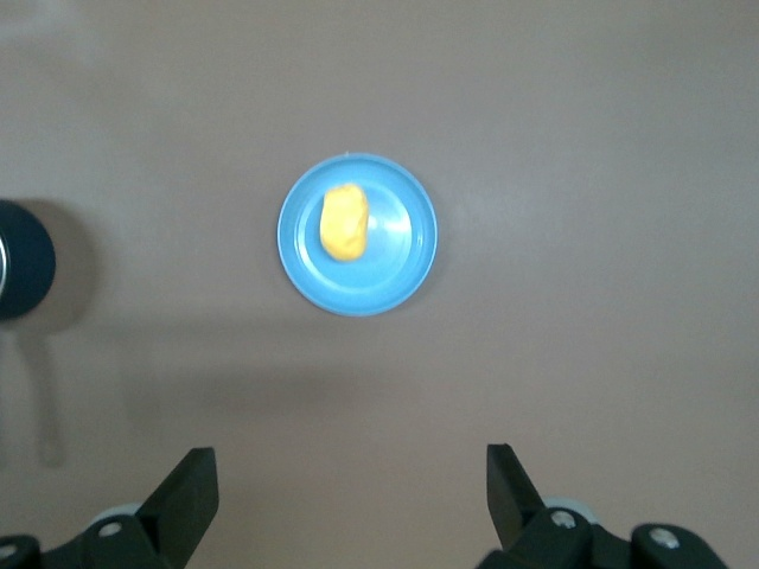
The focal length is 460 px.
> Should the gripper go down or up in the frame to narrow its gap to the yellow potato seen at (344, 222)?
(A) down (B) up
B
> If the gripper wants to steer clear of the yellow potato seen at (344, 222), which way should it move laterally?
(A) left (B) right
B
> which vertical way in the frame should the gripper move to stay clear of the plate seen at (370, 285)?
(A) down (B) up
A
